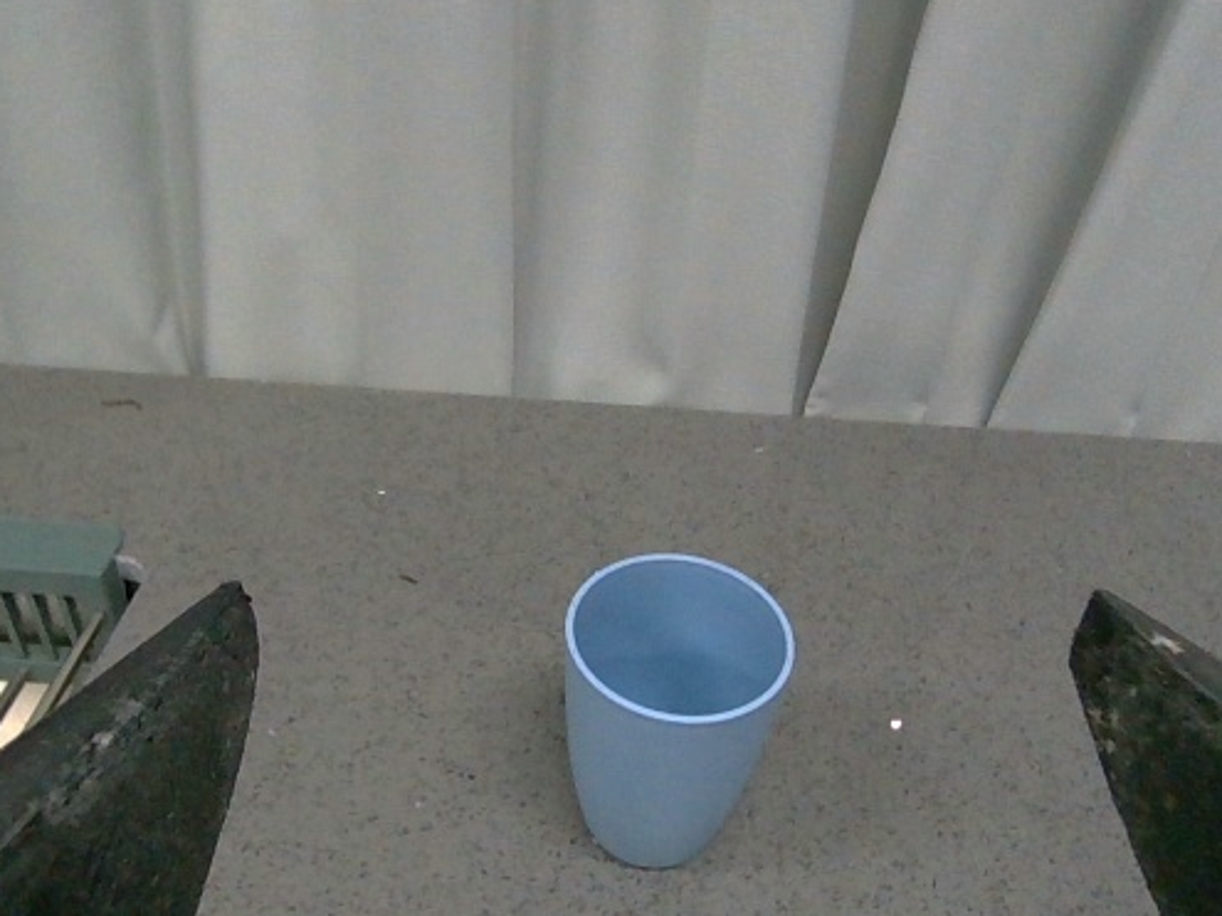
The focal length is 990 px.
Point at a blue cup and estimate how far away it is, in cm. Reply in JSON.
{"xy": [677, 640], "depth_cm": 39.2}
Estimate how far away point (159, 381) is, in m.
0.655
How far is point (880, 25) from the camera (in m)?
0.535
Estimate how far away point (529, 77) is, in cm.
55.2
